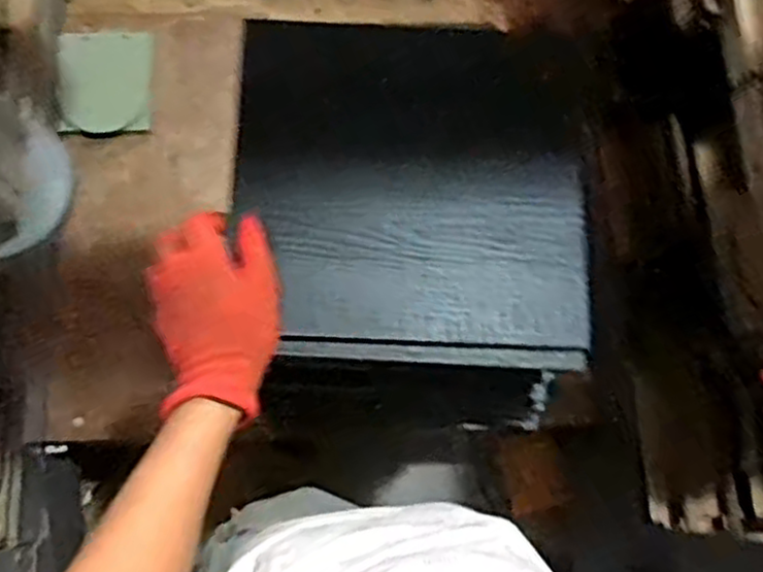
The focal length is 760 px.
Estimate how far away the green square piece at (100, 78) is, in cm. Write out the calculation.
Edges: (105, 31), (105, 138)
True size ≈ 17.2 cm
Size in pixels = 138 - 31 = 107 px
Depth = focal length × true size / size in pixels = 760 × 17.2 / 107 = 122.2 cm
